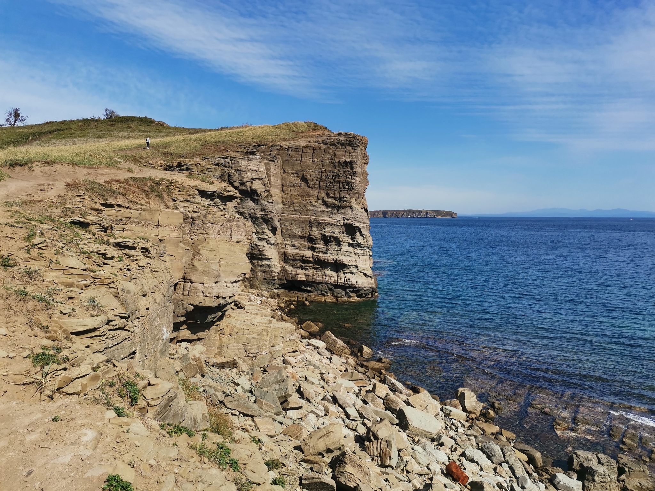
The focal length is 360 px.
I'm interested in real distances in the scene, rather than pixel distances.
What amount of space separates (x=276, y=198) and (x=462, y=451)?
31.0 m

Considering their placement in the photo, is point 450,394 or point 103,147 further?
point 103,147

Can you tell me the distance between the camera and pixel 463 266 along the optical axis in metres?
63.1

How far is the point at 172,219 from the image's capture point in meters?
20.2

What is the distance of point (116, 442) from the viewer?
7102mm

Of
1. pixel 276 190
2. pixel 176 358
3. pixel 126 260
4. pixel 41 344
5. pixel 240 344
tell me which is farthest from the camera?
pixel 276 190

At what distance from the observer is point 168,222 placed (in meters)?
19.9

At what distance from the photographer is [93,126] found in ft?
198

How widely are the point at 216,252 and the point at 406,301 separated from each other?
86.0 ft

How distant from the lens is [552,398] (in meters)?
22.0

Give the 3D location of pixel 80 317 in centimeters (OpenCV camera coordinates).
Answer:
(-660, 193, 966)

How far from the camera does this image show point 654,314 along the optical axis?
35781 millimetres

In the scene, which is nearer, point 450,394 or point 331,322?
point 450,394

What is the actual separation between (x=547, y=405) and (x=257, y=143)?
3597cm

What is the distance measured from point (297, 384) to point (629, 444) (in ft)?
54.8

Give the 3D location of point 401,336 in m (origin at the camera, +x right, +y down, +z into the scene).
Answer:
(6.49, 7.92, 31.50)

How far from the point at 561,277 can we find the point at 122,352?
59.7 m

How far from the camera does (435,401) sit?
65.7ft

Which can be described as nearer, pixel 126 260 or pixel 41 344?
pixel 41 344

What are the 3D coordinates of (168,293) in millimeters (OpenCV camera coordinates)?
(-7367, 2214, 16703)

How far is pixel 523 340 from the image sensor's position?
30.2 meters

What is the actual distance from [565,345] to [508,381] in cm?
898

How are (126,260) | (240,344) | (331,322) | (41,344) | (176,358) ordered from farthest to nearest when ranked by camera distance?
(331,322)
(240,344)
(176,358)
(126,260)
(41,344)
